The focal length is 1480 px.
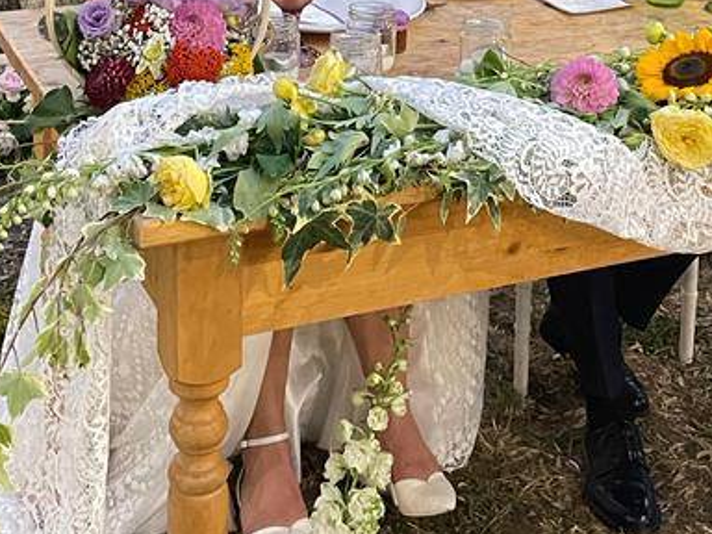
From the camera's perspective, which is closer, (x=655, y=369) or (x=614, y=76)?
(x=614, y=76)

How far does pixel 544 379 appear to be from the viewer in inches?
124

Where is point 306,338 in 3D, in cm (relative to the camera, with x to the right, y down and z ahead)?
(-9, 13, 267)

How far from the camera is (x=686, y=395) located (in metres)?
3.10

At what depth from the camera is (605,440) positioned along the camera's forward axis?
8.98 ft

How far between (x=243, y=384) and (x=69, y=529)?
2.51 feet

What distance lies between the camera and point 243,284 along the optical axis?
171 cm

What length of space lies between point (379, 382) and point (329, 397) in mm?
1060

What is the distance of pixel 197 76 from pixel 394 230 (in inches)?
15.2

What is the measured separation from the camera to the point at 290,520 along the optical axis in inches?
97.9

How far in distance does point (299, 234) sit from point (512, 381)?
156 centimetres

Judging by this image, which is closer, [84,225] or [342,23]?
[84,225]

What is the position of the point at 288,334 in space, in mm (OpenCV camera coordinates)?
(-114, 115, 2495)

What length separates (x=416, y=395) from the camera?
2745 millimetres

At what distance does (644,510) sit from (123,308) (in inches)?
39.3

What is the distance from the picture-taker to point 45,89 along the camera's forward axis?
2062mm

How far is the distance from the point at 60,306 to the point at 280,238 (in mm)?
251

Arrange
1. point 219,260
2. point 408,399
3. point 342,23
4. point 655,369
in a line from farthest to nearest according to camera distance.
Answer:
1. point 655,369
2. point 408,399
3. point 342,23
4. point 219,260

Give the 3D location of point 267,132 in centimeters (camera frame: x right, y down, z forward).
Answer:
(-10, -15, 166)

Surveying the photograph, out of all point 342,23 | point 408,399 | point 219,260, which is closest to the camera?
point 219,260

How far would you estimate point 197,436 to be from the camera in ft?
5.82

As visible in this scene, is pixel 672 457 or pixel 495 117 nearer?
pixel 495 117

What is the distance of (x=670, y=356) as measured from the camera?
128 inches
